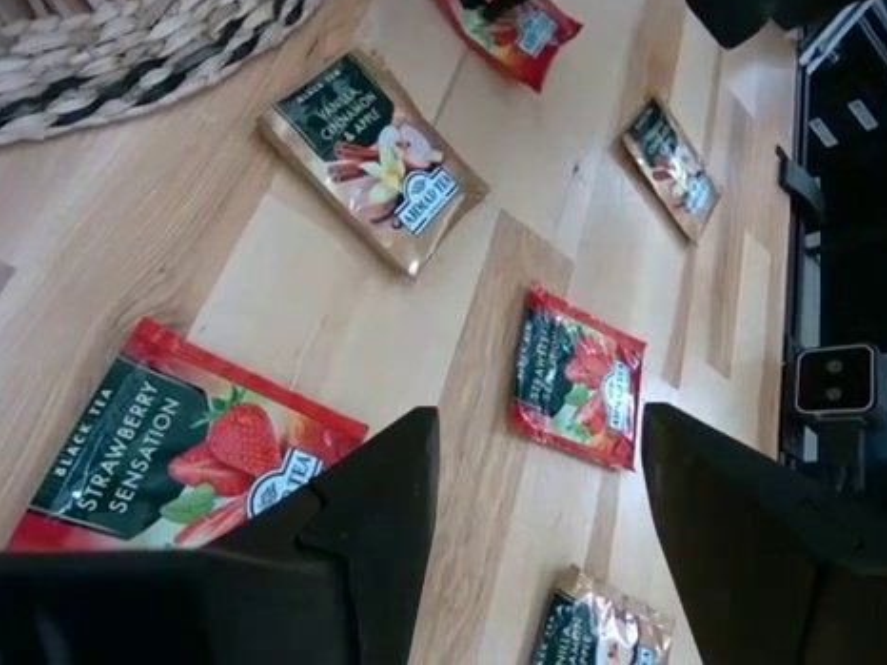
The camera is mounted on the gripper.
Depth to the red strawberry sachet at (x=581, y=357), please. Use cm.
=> 27.7 centimeters
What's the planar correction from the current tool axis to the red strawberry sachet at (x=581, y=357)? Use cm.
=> 3.1 centimeters right and 5.1 centimeters down
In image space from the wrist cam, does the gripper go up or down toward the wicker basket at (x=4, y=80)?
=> up
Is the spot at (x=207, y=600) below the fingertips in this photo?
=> yes
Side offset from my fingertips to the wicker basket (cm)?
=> 13.8 centimeters left
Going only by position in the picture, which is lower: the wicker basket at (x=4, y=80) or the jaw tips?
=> the jaw tips
